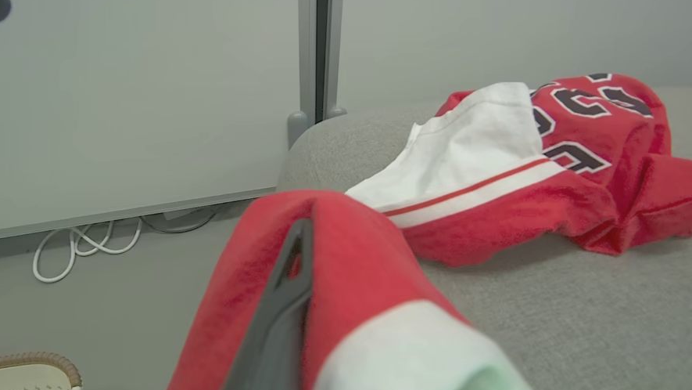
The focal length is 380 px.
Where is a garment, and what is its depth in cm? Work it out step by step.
Position in the image: (546, 160)
Edges: (353, 187), (678, 157)
Size in pixels = sqrt((678 - 353)**2 + (187 - 157)**2) = 326 px
True size ~ 20.5 cm
Distance from the camera = focal length * true size / size in pixels = 380 * 20.5 / 326 = 23.9 cm
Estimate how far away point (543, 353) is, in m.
0.195
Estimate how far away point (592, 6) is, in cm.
75.2
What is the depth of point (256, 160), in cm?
75.8
